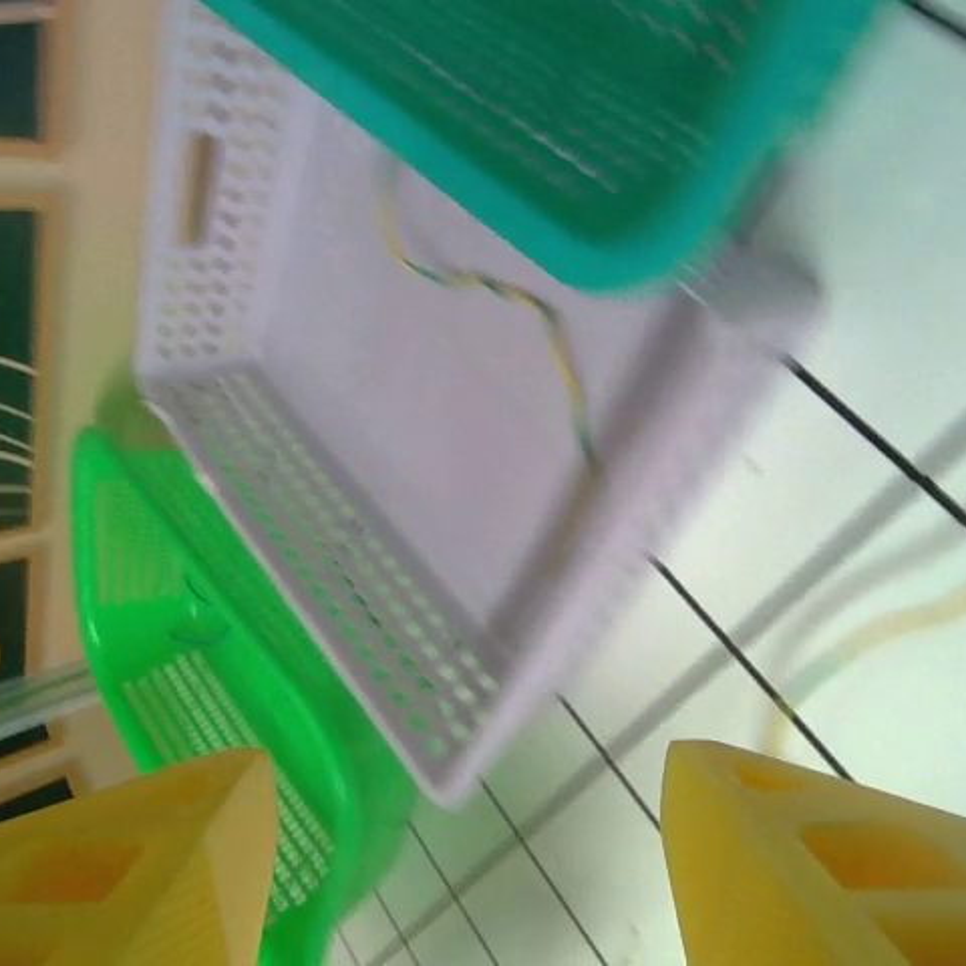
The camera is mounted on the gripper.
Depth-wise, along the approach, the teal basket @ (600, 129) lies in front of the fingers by 8.2 in.
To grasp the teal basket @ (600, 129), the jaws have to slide right.
